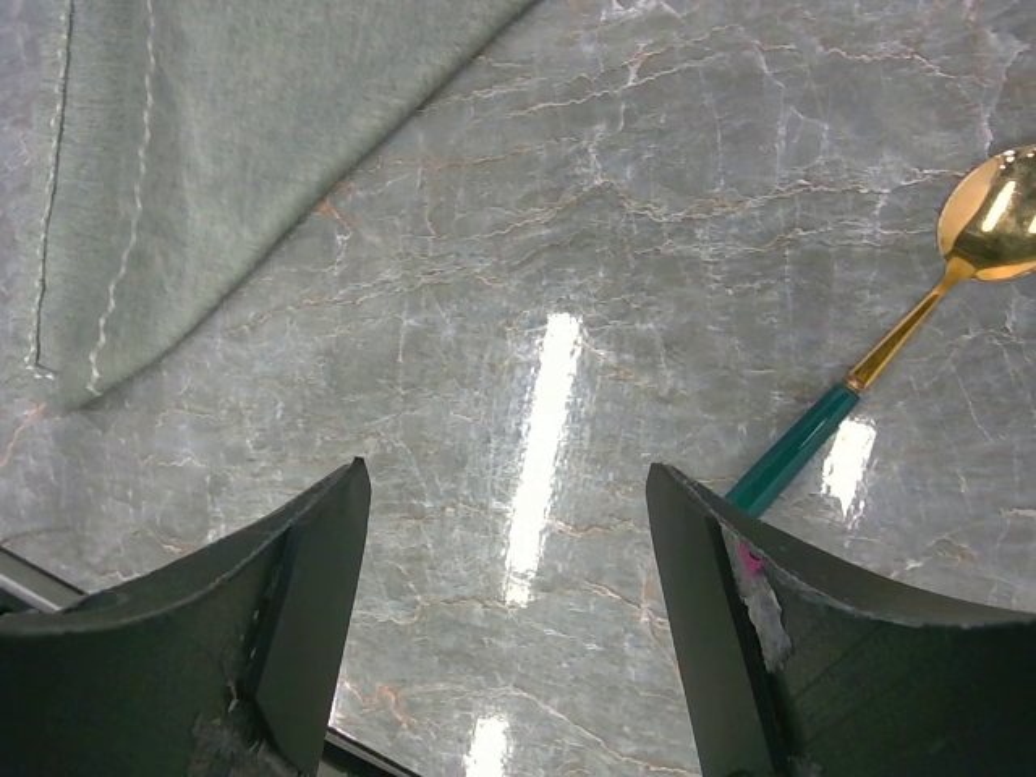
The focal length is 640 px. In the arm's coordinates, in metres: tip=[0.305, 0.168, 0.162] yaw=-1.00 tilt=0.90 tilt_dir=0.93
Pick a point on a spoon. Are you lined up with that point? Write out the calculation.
Spoon: pixel (988, 222)
Where the gripper would land if lowered straight down: (644, 423)
Offset right in the picture ≈ 0.121 m
Offset up in the picture ≈ 0.074 m
Picture right, in the arm's axes = (cos(yaw), sin(yaw)) = (cos(-1.00), sin(-1.00)) = (0.540, -0.841)
Picture up, in the arm's axes = (-sin(yaw), cos(yaw)) = (0.841, 0.540)
Move = offset right × picture right + offset up × picture up = 0.121 × (0.540, -0.841) + 0.074 × (0.841, 0.540) = (0.128, -0.062) m
Goal = tip + move = (0.305, 0.168) + (0.128, -0.062) = (0.433, 0.106) m
Distance to move = √(0.128² + (-0.062)²) = 0.142 m
Lined up (within 0.02 m)? 0.142 ≥ 0.02, so no
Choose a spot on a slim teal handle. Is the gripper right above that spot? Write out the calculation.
Slim teal handle: pixel (782, 462)
Where the gripper would land if lowered straight down: (644, 423)
Offset right in the picture ≈ 0.058 m
Offset up in the picture ≈ -0.013 m
Picture right, in the arm's axes = (cos(yaw), sin(yaw)) = (cos(-1.00), sin(-1.00)) = (0.540, -0.841)
Picture up, in the arm's axes = (-sin(yaw), cos(yaw)) = (0.841, 0.540)
Move = offset right × picture right + offset up × picture up = 0.058 × (0.540, -0.841) + (-0.013) × (0.841, 0.540) = (0.020, -0.056) m
Goal = tip + move = (0.305, 0.168) + (0.020, -0.056) = (0.325, 0.112) m
Distance to move = √(0.020² + (-0.056)²) = 0.059 m
Lined up (within 0.02 m)? 0.059 ≥ 0.02, so no
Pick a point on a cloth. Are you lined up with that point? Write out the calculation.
Cloth: pixel (199, 122)
Where the gripper would land if lowered straight down: (644, 423)
Offset right in the picture ≈ -0.265 m
Offset up in the picture ≈ 0.172 m
Picture right, in the arm's axes = (cos(yaw), sin(yaw)) = (cos(-1.00), sin(-1.00)) = (0.540, -0.841)
Picture up, in the arm's axes = (-sin(yaw), cos(yaw)) = (0.841, 0.540)
Move = offset right × picture right + offset up × picture up = -0.265 × (0.540, -0.841) + 0.172 × (0.841, 0.540) = (0.002, 0.316) m
Goal = tip + move = (0.305, 0.168) + (0.002, 0.316) = (0.307, 0.484) m
Distance to move = √(0.002² + 0.316²) = 0.316 m
Lined up (within 0.02 m)? 0.316 ≥ 0.02, so no
